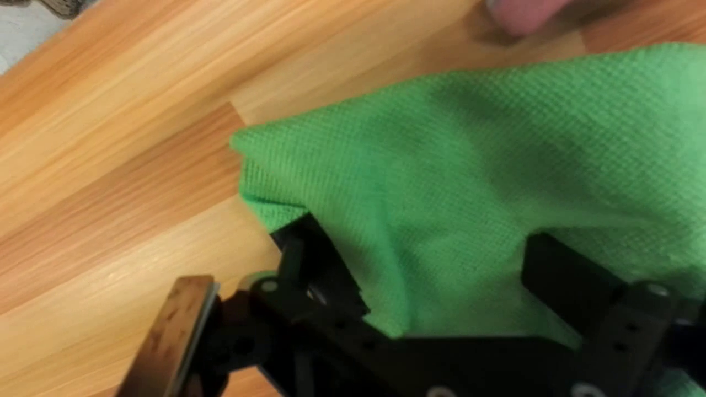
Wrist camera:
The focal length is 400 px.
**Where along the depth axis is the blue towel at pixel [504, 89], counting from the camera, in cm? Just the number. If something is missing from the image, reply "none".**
none

**Depth to the green towel at pixel [469, 176], please. In cm, please. Just the number. If something is missing from the image, reply "none".**
13.7

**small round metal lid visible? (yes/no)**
no

**how far away is pixel [10, 293] from the camera in this shot
In cm, please. Just the number.**
20.8

